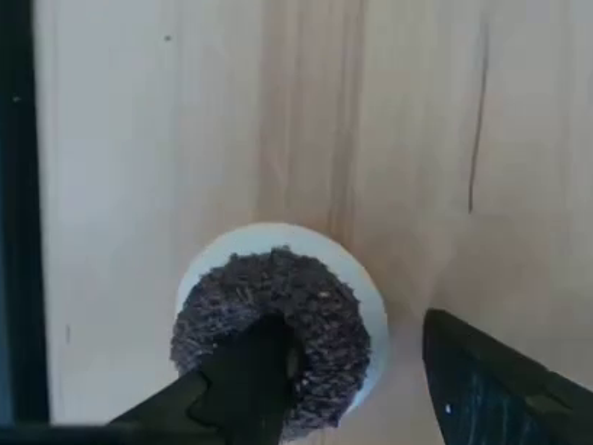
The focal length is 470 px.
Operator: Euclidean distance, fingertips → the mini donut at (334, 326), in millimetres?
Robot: 13
